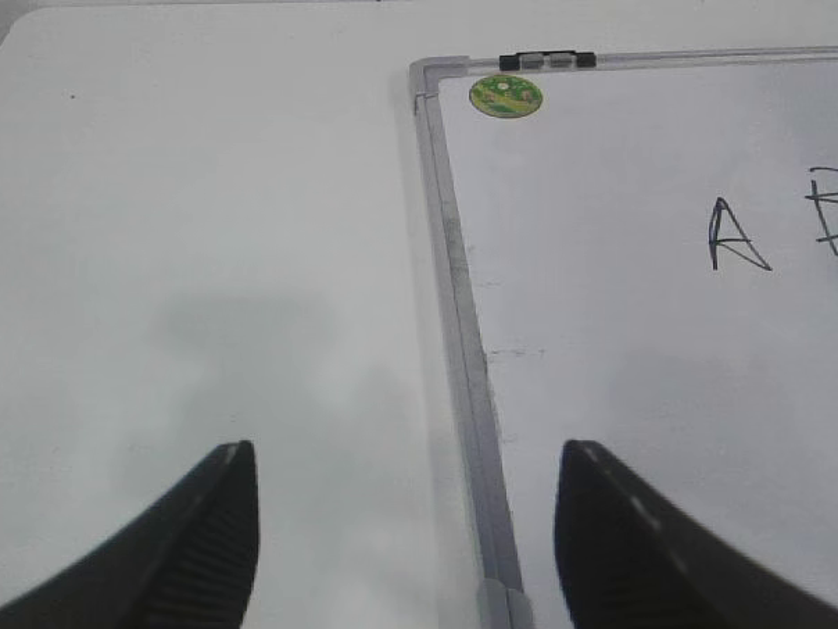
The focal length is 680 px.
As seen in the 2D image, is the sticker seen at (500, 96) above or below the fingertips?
The sticker seen at (500, 96) appears above the fingertips in the 2D image.
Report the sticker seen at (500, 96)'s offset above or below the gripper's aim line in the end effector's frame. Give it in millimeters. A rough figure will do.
For the arm to point straight at the sticker seen at (500, 96), its up/down shift in the gripper's own frame is 39 mm up.
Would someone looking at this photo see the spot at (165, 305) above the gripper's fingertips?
Yes.
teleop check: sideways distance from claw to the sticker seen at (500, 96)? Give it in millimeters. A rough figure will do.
The side-to-side move that centers the gripper on the sticker seen at (500, 96) is 73 mm to the right.
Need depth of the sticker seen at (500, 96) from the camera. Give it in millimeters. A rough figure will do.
The camera's distance to the sticker seen at (500, 96) comes out to 504 mm.
